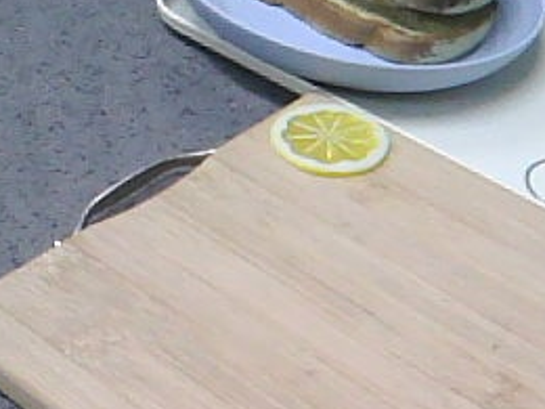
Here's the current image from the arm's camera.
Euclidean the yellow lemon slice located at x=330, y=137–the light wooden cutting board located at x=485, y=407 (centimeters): 17
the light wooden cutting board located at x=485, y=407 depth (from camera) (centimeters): 38
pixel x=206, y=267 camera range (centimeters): 43
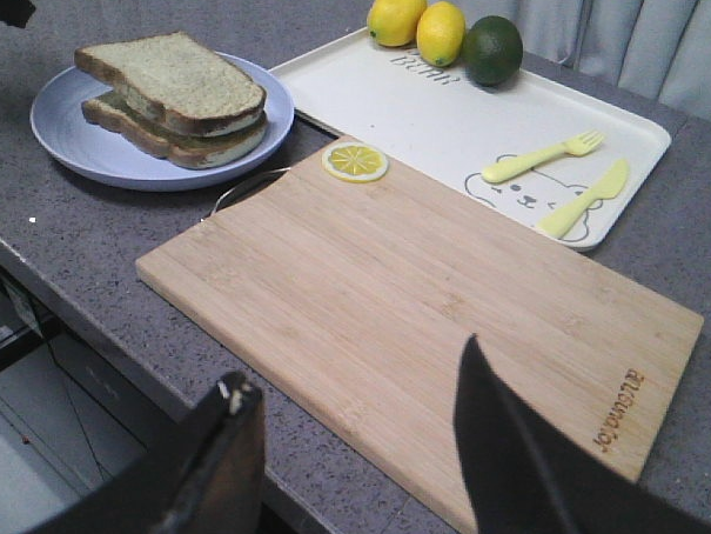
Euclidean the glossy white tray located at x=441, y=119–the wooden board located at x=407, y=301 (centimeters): 28
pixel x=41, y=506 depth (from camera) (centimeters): 106
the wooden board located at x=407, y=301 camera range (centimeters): 40
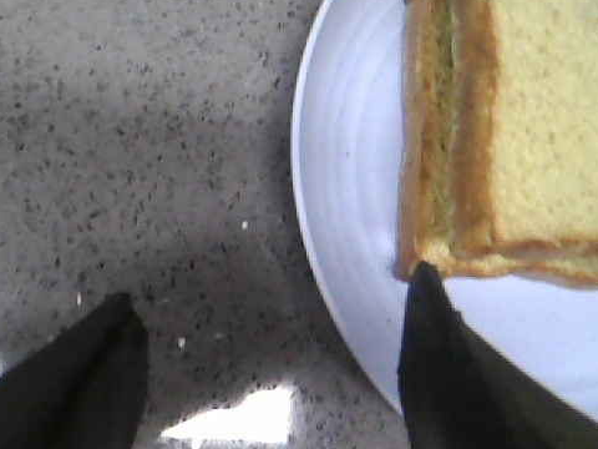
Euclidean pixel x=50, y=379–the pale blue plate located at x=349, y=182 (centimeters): 15
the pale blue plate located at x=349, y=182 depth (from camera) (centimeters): 22
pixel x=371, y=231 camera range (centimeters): 22
